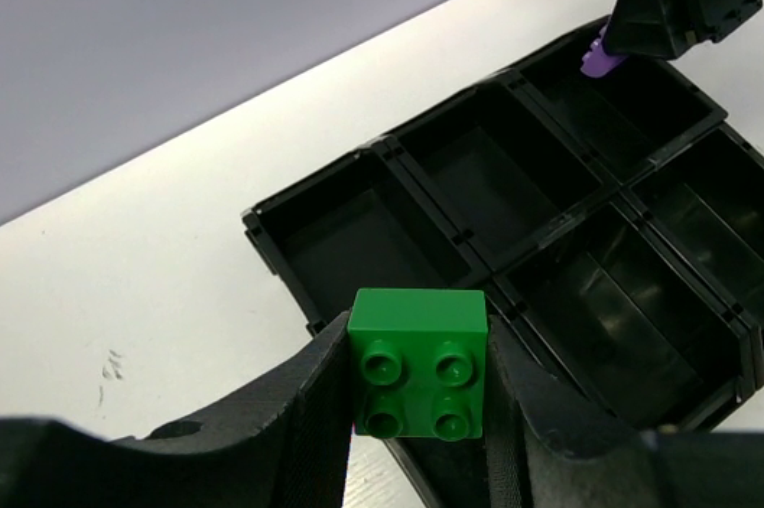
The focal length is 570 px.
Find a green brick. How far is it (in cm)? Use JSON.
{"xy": [418, 339], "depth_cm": 12.7}
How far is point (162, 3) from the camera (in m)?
0.423
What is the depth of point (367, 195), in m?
0.500
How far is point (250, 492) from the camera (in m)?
0.065
